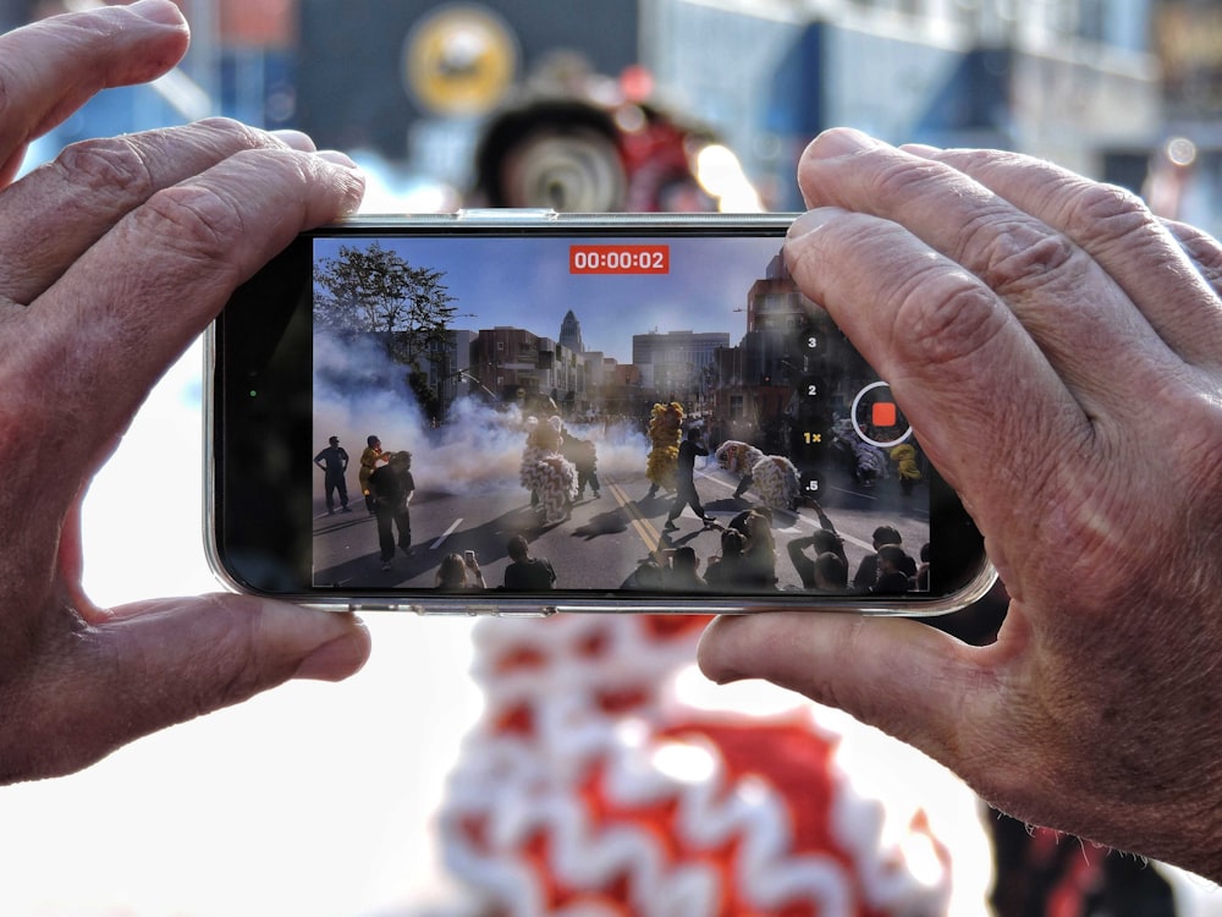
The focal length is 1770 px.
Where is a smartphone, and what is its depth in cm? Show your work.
Location: (566, 424)
Endpoints: (205, 388), (957, 498)
Apparent size = sqrt((957 - 205)**2 + (498 - 388)**2) = 760 px
True size ~ 14.6 cm
Depth = focal length * true size / apparent size = 1770 * 14.6 / 760 = 34.0 cm
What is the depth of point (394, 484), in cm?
33.9
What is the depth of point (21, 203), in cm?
30.4
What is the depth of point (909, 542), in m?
0.336
